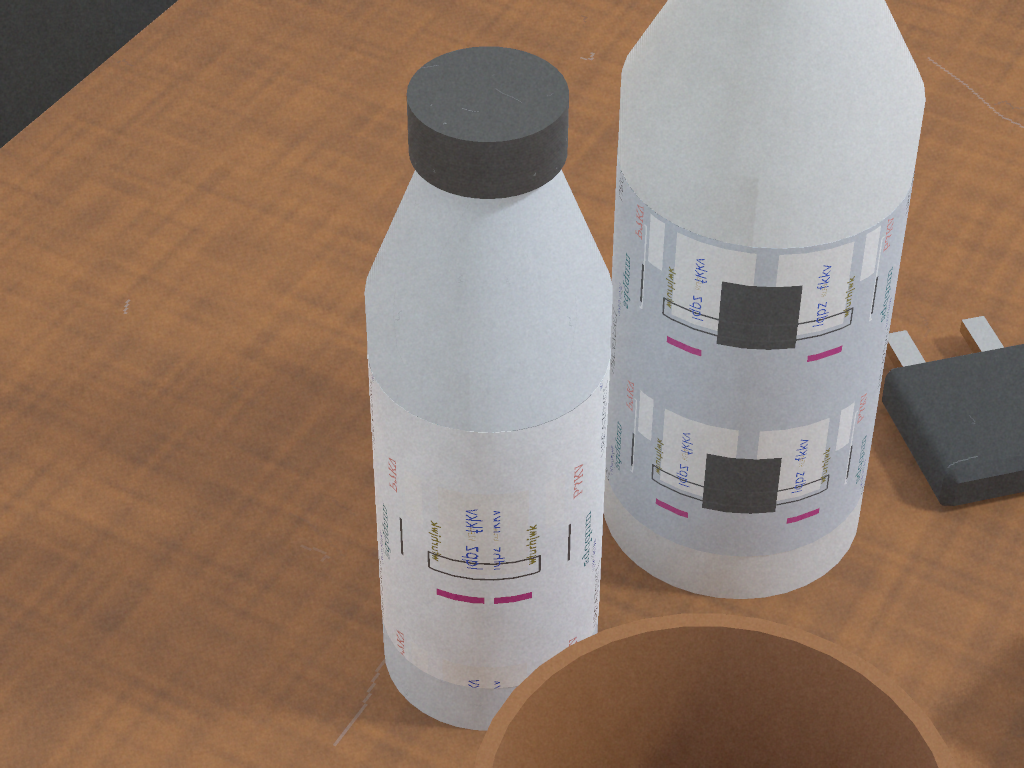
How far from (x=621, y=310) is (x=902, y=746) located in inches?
5.69

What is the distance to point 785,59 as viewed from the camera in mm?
439

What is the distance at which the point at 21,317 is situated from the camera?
604mm

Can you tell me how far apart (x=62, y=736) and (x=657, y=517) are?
0.144 metres

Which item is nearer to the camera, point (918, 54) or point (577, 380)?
point (577, 380)

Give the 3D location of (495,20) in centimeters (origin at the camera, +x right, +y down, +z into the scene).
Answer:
(-0.5, -11.5, 70.8)

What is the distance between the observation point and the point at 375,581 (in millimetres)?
535

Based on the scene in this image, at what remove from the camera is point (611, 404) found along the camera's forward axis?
52.2 centimetres

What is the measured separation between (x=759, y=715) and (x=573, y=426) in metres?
0.074

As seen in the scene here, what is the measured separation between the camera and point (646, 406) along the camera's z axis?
19.79 inches

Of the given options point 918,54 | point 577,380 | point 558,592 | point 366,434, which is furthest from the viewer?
point 918,54

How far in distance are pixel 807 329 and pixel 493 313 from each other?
0.274ft

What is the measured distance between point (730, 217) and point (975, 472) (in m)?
0.127

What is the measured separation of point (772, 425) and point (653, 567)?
0.195 ft

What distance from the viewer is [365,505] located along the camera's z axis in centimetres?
55.3

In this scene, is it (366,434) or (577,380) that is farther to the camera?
(366,434)

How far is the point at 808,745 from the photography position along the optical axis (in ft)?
1.322

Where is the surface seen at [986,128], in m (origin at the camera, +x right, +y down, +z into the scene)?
(0.141, -0.076, 0.667)

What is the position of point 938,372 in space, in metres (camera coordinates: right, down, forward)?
(0.108, -0.003, 0.569)

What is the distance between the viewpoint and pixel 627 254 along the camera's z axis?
1.588 feet

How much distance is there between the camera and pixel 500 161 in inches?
15.95

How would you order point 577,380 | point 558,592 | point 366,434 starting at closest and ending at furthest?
point 577,380
point 558,592
point 366,434
